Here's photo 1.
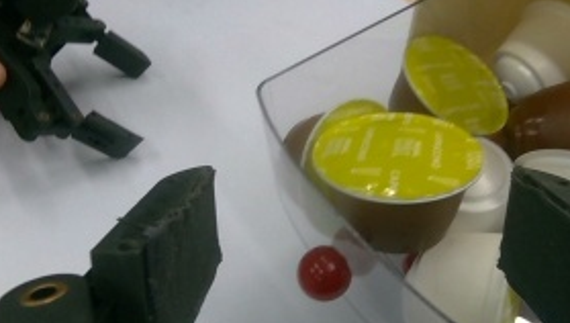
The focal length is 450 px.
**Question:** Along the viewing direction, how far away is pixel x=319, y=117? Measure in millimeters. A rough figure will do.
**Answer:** 160

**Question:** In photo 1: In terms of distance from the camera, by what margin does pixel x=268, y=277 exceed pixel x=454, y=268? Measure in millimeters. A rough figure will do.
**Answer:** 138

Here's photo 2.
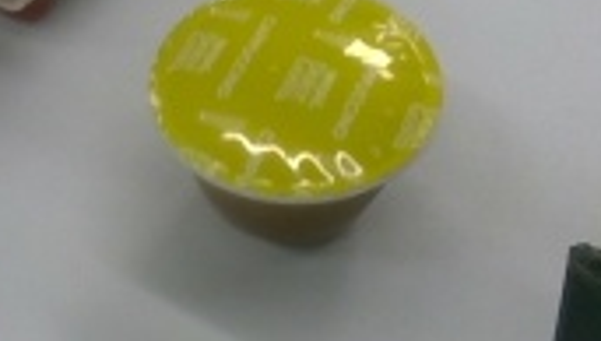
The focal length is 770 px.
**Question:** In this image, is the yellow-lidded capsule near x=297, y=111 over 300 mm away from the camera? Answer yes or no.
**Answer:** no

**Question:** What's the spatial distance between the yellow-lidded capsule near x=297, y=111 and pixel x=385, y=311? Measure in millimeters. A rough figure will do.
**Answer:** 48

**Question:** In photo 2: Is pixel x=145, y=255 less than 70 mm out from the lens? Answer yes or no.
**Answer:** no

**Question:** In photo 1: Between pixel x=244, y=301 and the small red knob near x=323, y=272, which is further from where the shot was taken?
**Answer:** pixel x=244, y=301

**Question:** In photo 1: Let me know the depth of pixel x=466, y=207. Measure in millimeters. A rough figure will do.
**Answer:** 150

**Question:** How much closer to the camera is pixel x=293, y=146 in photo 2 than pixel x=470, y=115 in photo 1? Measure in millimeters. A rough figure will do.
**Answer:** 39

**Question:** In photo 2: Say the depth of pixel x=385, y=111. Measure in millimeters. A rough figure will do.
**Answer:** 138

